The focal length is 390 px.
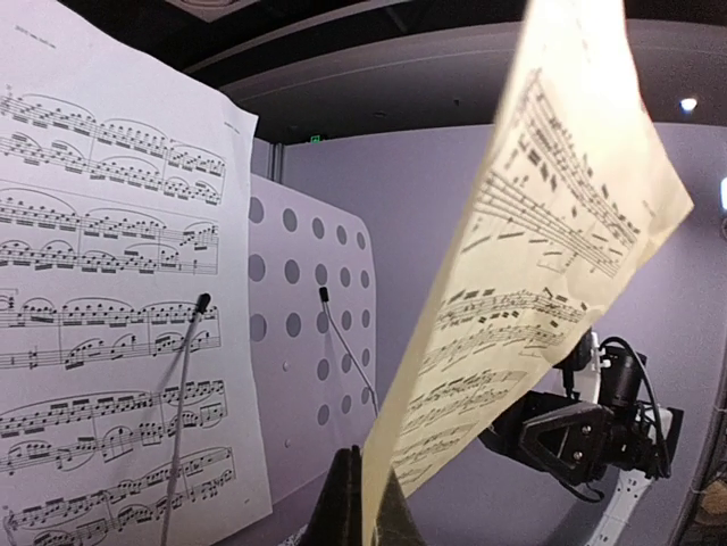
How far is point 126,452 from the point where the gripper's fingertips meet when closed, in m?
0.149

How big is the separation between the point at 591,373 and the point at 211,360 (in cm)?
31.2

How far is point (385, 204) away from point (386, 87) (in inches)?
81.74

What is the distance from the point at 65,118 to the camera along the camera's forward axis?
0.135 m

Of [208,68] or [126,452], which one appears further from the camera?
[208,68]

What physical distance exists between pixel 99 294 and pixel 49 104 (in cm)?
9.5

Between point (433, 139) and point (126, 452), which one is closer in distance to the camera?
point (126, 452)

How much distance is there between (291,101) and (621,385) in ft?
9.899

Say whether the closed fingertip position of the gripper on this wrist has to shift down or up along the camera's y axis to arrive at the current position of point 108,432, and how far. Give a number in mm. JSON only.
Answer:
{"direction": "down", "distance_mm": 32}

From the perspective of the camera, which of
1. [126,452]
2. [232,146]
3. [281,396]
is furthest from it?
[281,396]

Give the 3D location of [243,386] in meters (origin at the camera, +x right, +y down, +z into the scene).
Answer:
(-0.079, 0.080, 0.246)

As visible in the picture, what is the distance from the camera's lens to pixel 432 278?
0.783 m

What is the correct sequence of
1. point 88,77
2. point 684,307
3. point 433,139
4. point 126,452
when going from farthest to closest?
point 433,139 > point 684,307 > point 126,452 > point 88,77

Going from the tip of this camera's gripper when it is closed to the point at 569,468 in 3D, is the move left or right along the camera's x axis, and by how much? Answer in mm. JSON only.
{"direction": "right", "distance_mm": 154}

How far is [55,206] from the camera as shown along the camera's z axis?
13.9cm

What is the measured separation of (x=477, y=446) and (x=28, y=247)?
81.2 centimetres

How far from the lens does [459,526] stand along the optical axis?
0.729 m

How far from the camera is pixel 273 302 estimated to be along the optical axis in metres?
0.286

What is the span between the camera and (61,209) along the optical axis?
14.2 cm

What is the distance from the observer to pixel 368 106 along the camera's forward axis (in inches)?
111.82

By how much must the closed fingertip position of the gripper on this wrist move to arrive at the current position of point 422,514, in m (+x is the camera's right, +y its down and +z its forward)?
(0.144, 0.523, 0.677)

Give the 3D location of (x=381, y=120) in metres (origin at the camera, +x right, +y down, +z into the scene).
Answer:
(0.172, -1.202, 3.000)

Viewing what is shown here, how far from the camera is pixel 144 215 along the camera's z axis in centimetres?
18.8

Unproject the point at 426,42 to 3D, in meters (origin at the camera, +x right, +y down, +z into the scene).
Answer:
(0.409, -1.381, 2.085)

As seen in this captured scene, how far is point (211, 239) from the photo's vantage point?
23.4cm

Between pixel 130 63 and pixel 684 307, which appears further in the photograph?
pixel 684 307

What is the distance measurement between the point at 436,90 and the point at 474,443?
7.912 feet
